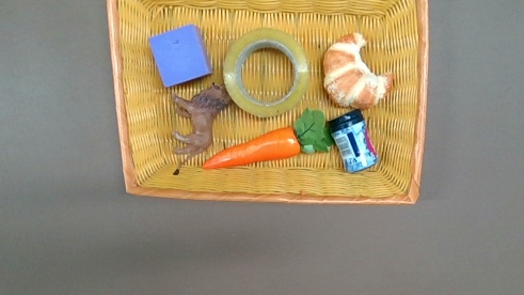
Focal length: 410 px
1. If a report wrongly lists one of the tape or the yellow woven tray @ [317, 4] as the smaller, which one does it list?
The yellow woven tray
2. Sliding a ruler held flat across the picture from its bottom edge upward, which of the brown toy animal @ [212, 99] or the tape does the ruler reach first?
The brown toy animal
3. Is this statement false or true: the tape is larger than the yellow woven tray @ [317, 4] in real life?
False
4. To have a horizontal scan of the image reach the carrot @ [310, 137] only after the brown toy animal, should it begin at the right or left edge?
Left
